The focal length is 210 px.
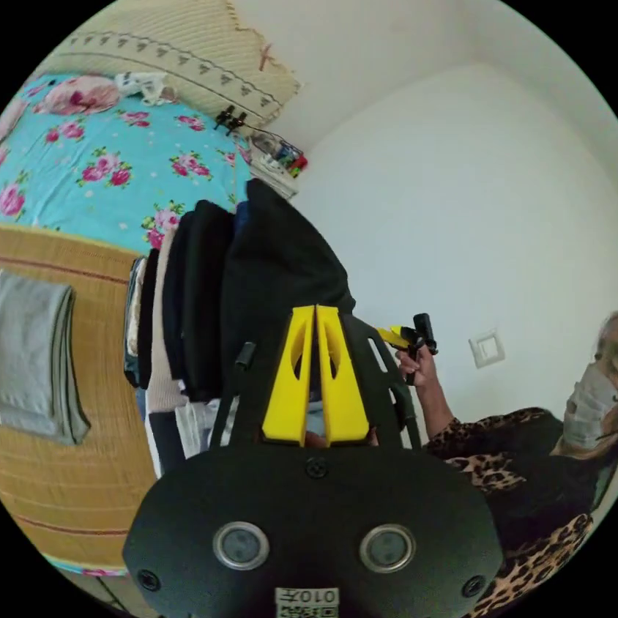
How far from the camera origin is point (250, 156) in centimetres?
119.0

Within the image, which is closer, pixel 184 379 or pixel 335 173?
pixel 184 379

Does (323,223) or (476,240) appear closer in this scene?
(476,240)

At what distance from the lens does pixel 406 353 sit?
35.9cm

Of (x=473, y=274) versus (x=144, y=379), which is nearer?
(x=144, y=379)

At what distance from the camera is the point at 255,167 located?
4.174 ft

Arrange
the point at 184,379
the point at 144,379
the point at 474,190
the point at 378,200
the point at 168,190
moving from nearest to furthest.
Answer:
the point at 184,379 → the point at 144,379 → the point at 168,190 → the point at 474,190 → the point at 378,200

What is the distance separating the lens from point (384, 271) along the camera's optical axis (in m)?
1.148

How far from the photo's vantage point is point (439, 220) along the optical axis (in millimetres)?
950

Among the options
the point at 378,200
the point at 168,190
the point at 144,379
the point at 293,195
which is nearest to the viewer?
the point at 144,379

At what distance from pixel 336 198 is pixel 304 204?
316 mm

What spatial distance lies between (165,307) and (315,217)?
1503mm

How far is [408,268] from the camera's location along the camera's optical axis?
106.0 centimetres

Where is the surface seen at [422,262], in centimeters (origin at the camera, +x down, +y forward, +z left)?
(-25.6, 101.4, -62.2)

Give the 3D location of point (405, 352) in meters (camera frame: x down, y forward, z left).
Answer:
(0.082, 0.360, -0.183)

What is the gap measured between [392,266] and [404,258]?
0.292 ft

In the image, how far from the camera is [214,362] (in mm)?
190

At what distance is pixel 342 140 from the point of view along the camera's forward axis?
1.392 meters

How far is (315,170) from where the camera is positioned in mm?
1544

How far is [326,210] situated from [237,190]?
0.750 metres

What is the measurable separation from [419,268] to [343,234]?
0.568m

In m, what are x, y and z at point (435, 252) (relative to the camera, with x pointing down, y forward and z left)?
(-0.309, 0.968, -0.686)

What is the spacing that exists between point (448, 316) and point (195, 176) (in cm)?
137.4
